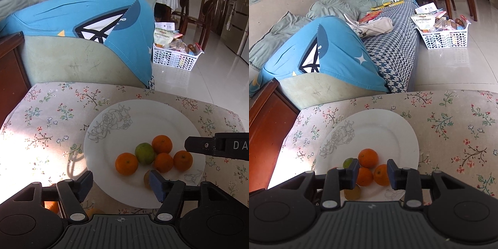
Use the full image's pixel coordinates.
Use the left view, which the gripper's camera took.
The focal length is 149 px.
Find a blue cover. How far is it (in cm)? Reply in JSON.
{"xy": [85, 30], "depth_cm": 23.2}
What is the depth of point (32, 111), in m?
0.290
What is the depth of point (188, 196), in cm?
8.7
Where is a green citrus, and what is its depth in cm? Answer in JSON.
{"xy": [144, 153], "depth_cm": 21.3}
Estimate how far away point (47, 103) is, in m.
0.304
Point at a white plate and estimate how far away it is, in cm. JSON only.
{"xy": [141, 120], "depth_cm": 27.9}
